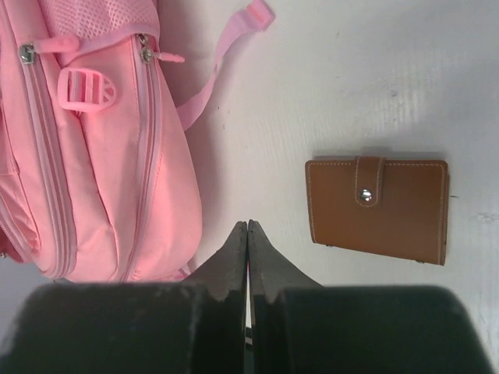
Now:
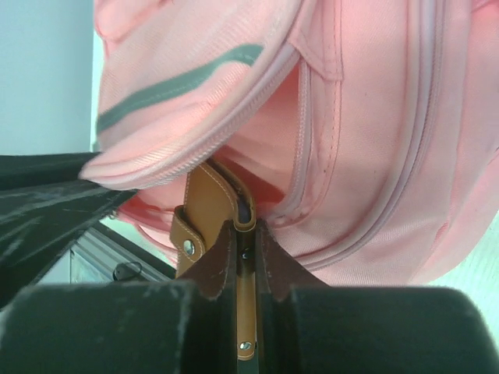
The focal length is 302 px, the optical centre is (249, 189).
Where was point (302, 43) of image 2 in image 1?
out of view
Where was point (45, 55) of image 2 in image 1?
out of view
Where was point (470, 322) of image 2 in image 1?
on the gripper
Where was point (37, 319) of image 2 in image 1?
on the gripper
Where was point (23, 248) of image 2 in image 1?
out of view
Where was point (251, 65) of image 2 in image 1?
out of view
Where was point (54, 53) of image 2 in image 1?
out of view
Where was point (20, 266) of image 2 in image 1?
out of view
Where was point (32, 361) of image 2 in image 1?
on the gripper
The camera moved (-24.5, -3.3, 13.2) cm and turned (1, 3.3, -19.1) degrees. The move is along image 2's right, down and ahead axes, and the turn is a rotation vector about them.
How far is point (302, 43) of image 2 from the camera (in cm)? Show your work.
Match in image 1: out of view, so can't triangulate
Estimated depth ~ 10.9 cm
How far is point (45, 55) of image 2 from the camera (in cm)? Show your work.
Match in image 1: out of view, so can't triangulate
Estimated depth ~ 57.2 cm
